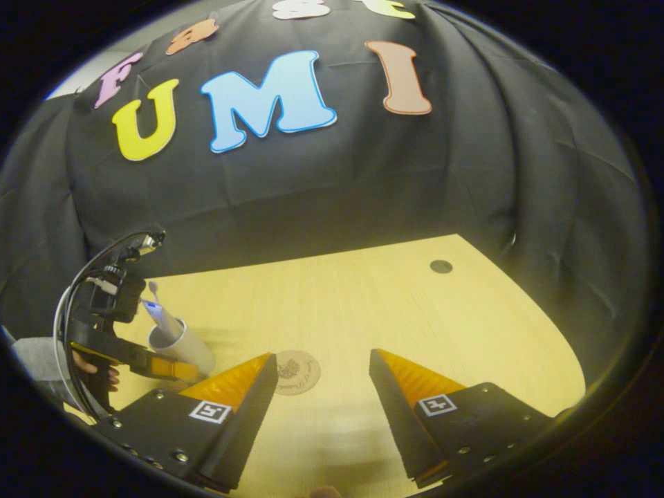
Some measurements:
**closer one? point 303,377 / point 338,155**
Point 303,377

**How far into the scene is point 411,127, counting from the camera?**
19.2 in

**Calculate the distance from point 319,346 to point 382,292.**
7.1 in

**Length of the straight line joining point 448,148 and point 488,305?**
18.8 in

